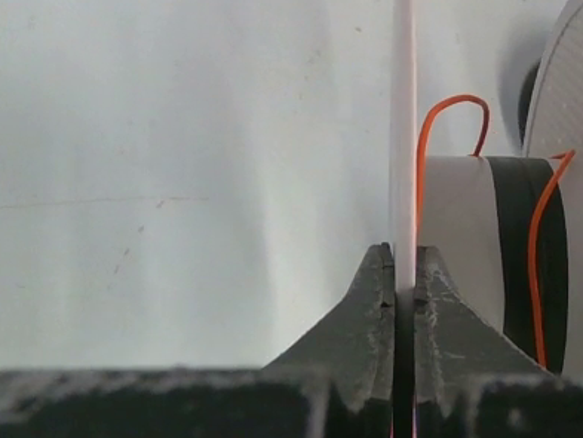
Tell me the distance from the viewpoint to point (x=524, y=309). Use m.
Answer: 0.161
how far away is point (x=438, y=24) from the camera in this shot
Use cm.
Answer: 53.9
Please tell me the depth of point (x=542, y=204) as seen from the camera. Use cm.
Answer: 16.2
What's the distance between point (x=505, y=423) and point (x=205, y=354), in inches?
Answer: 14.4
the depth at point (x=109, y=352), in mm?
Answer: 368
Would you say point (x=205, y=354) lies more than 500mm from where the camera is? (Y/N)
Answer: N
